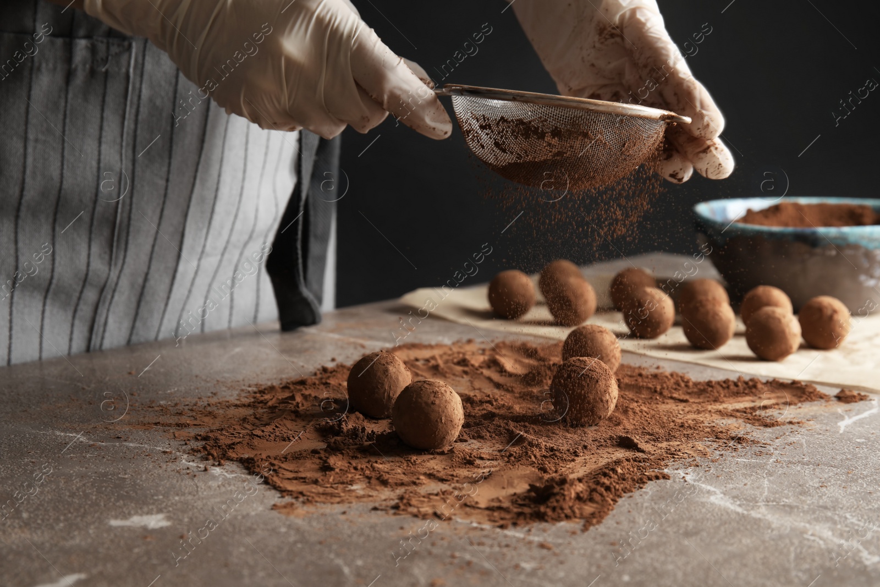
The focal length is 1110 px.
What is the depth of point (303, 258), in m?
0.576
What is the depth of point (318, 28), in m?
0.441
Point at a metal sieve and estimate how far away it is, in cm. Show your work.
Location: (556, 135)
Edges: (460, 124), (688, 122)
Span in the image = sqrt((688 - 460)^2 + (124 - 122)^2) = 228 px
Actual span: about 9.2 cm
Depth = focal length * actual span / span in the image = 1110 * 9.2 / 228 = 44.8 cm
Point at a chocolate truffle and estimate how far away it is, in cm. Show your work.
Location: (428, 415)
Edges: (391, 416), (464, 413)
Span in the image = sqrt((464 - 391)^2 + (416 - 413)^2) = 73 px
Actual span: about 2.6 cm
Depth = focal length * actual span / span in the image = 1110 * 2.6 / 73 = 39.5 cm
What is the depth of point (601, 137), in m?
0.440
